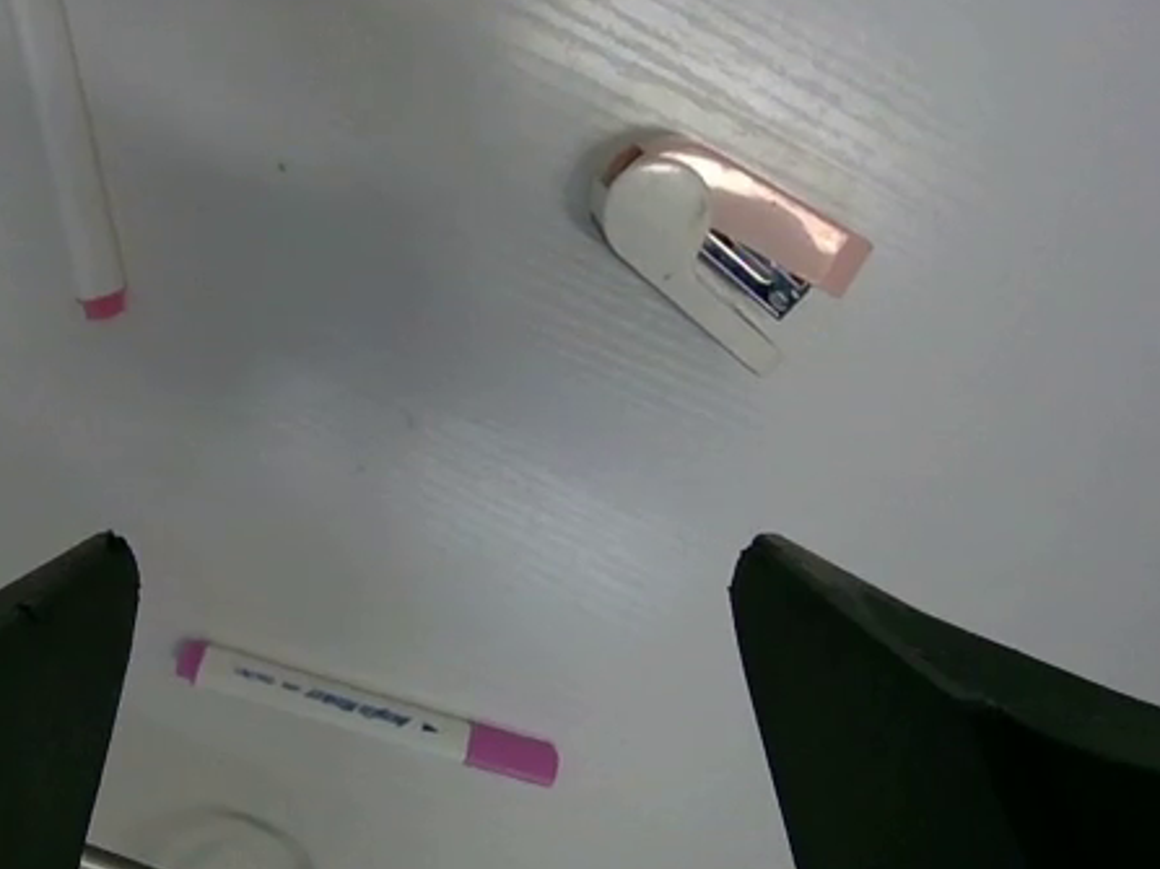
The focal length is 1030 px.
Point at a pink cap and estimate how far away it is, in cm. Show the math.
Position in the image: (512, 756)
Opposite edges: (468, 743), (557, 765)
Apparent span = √((557 - 468)² + (765 - 743)²) = 92 px
Real span ≈ 3.0 cm
Depth = focal length × real span / apparent span = 1030 × 3.0 / 92 = 33.6 cm
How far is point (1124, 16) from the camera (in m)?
0.24
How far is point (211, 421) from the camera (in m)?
0.28
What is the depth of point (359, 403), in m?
0.28
